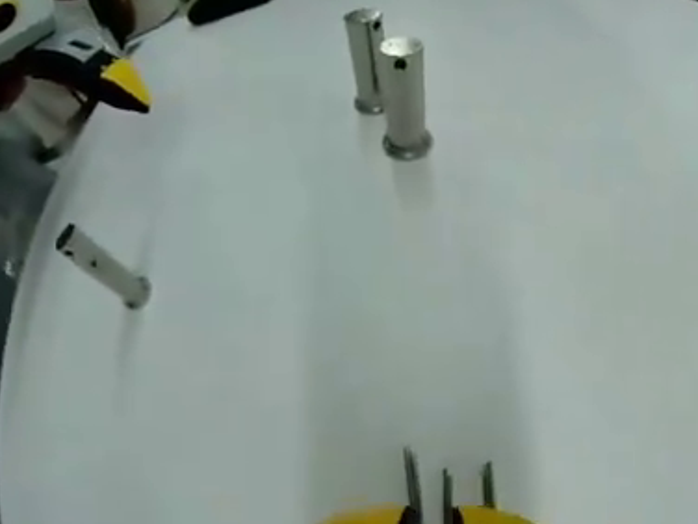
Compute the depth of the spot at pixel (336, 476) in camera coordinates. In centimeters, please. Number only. 13.3
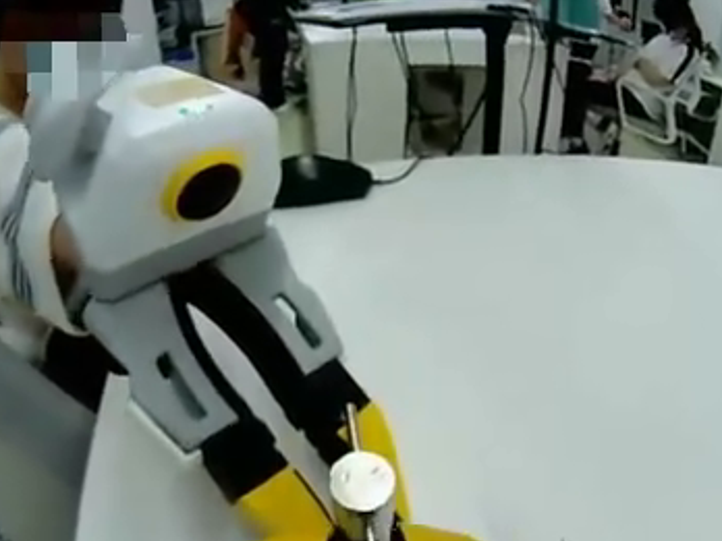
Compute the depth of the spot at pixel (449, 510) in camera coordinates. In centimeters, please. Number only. 16.1
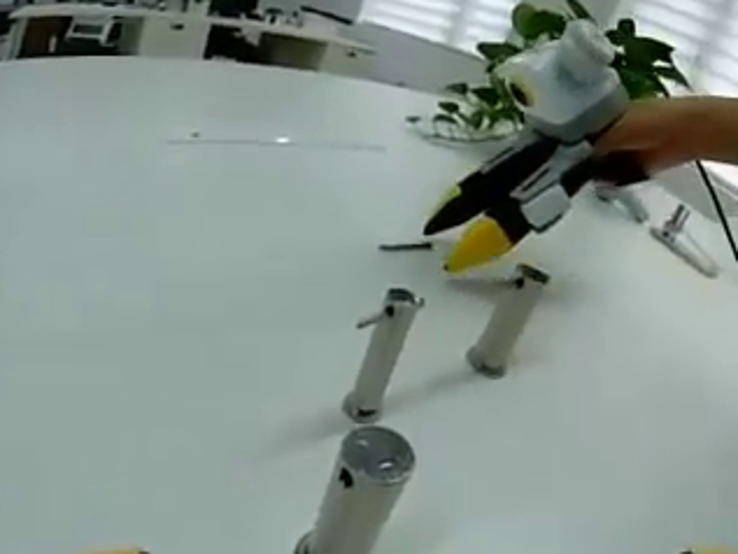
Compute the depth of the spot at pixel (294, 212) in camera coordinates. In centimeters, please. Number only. 38.8
